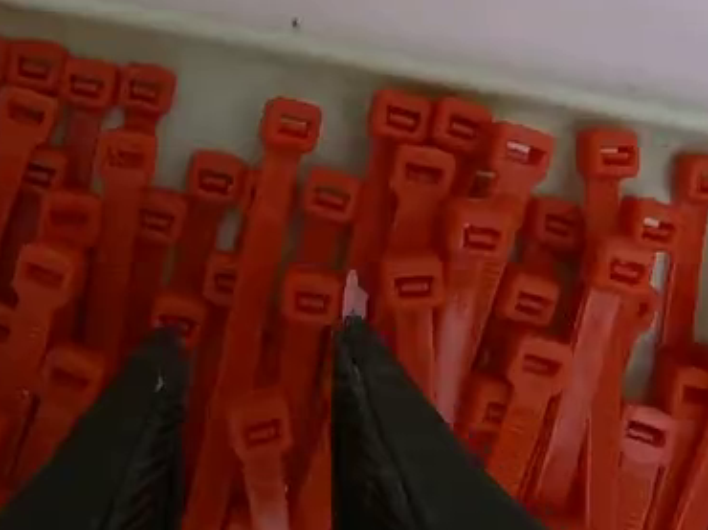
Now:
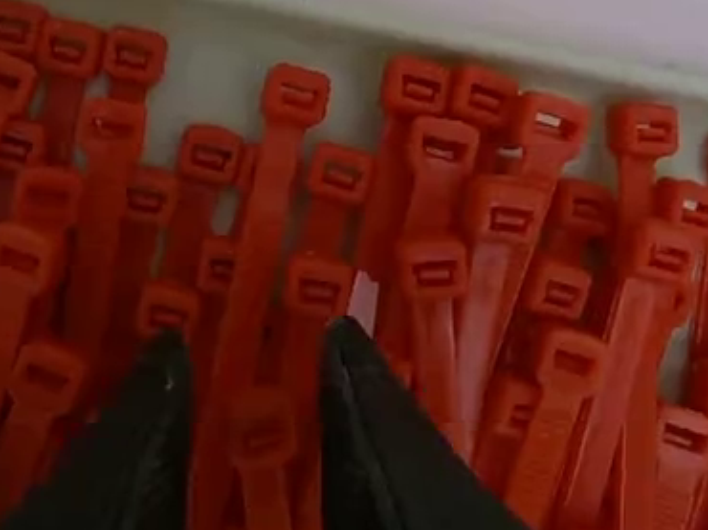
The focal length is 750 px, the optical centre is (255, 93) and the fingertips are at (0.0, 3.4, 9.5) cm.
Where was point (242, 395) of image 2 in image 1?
[244, 392]
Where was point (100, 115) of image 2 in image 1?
[115, 145]
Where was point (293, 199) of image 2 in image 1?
[289, 219]
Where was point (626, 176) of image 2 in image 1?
[592, 196]
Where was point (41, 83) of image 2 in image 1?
[62, 115]
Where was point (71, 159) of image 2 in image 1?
[90, 184]
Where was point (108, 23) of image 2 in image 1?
[122, 61]
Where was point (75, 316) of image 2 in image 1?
[95, 325]
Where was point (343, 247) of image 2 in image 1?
[333, 263]
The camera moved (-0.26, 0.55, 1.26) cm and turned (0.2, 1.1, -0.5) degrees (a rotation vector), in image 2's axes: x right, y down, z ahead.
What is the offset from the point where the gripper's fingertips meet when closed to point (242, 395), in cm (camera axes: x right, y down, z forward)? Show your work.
In image 1: (244, 392)
Lens distortion: small
With the camera's turn undone = (244, 392) rotated by (-0.2, -1.1, 0.5) degrees = (227, 395)
Disparity in x = 227 - 242 = -15 px
Pixels from centre = 227 - 255 = -28 px
Depth = (focal length · move right - pixels from centre · move ahead) / disparity = (750 · (-0.26) - (-28) · 1.26) / (-15) = (-195 - (-35.28)) / (-15) = -159.72 / (-15) = 10.6 cm
Right of the camera = (x - centre x) · depth / focal length = (242 - 255) · 10.6 / 750 = -0.2 cm
Down from the camera = (y - centre y) · depth / focal length = (395 - 93) · 10.6 / 750 = 4.3 cm
Offset = (right, down, depth) - fingertips = (-0.2, 4.3, 10.6) - (0.0, 3.4, 9.5) = (-0.2, 0.9, 1.1) cm
Is that point where the fingertips would close? maybe
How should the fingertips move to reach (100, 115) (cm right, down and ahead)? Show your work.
In image 1: (115, 145)
Lens distortion: small
With the camera's turn undone = (115, 145) rotated by (-0.2, -1.1, 0.5) degrees = (100, 147)
Disparity in y = 147 - 115 = 32 px
Pixels from centre = 147 - 93 = 54 px
Depth = (focal length · move down - pixels from centre · move ahead) / disparity = (750 · 0.55 - 54 · 1.26) / 32 = (412.5 - 68.04) / 32 = 344.46 / 32 = 10.8 cm
Right of the camera = (x - centre x) · depth / focal length = (100 - 255) · 10.8 / 750 = -2.2 cm
Down from the camera = (y - centre y) · depth / focal length = (115 - 93) · 10.8 / 750 = 0.3 cm
Offset = (right, down, depth) - fingertips = (-2.2, 0.3, 10.8) - (0.0, 3.4, 9.5) = (-2.2, -3.1, 1.3) cm
Is that point where the fingertips would close? no
